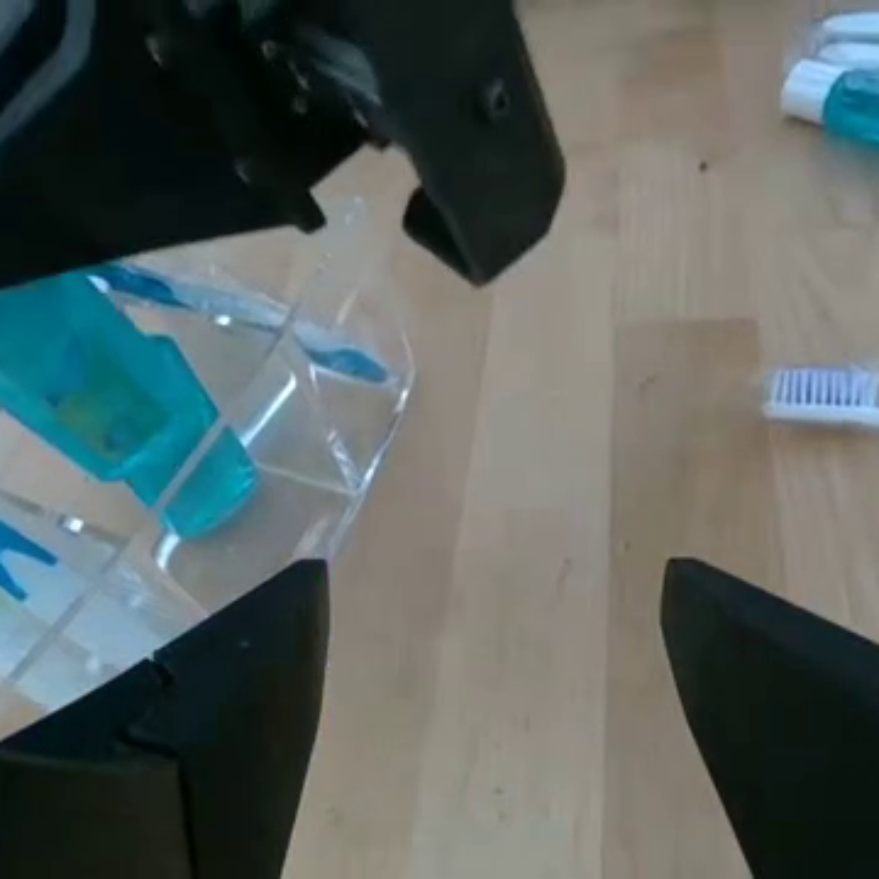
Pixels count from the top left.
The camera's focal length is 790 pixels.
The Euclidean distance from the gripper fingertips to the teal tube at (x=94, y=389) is 5.2 inches.
